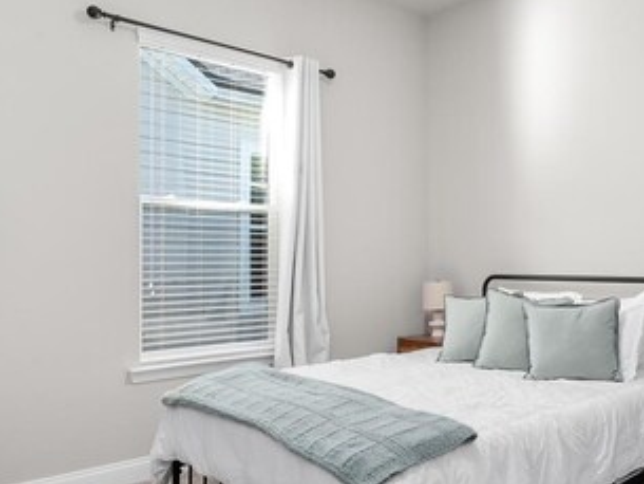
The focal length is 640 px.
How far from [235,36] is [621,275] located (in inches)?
108

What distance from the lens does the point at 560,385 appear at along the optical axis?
2.77m

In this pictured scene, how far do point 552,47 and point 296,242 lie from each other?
2073mm

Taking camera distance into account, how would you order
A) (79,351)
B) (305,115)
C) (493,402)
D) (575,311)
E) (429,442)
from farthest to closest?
(305,115) > (79,351) > (575,311) > (493,402) > (429,442)

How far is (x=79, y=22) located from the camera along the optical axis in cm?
360

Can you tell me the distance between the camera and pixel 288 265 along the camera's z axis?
4123 mm

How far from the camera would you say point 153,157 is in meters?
3.84

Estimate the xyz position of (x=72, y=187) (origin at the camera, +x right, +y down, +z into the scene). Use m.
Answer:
(-1.23, -0.27, 3.56)

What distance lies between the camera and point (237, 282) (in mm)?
4164

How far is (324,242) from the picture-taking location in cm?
440

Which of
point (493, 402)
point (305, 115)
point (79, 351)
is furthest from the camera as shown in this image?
point (305, 115)

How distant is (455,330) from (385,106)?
1946mm

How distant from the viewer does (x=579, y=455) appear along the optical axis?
2.25 m

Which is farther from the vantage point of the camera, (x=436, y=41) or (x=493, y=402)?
(x=436, y=41)

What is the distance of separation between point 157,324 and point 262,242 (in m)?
0.83

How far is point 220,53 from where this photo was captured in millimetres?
4030

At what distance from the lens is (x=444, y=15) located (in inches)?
193

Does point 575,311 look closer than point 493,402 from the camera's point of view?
No

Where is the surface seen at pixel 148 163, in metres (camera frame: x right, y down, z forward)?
(-0.92, -0.43, 3.82)

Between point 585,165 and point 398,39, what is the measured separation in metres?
1.82

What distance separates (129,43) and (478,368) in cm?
255

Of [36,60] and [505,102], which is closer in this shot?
[36,60]

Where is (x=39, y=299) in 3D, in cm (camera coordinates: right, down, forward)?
(-135, 29, 346)
